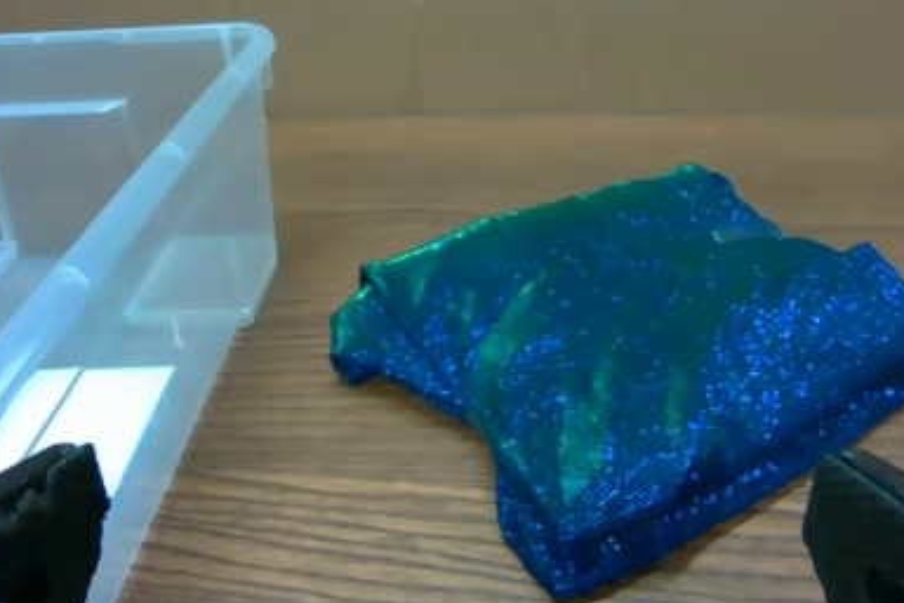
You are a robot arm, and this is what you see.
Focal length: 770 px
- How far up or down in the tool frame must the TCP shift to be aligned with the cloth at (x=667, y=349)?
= Down by 110 mm.
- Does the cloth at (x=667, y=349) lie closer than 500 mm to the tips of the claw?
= Yes.
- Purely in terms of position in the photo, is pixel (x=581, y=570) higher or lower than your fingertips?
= Lower.
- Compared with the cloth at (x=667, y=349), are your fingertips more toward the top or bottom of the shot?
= Bottom.
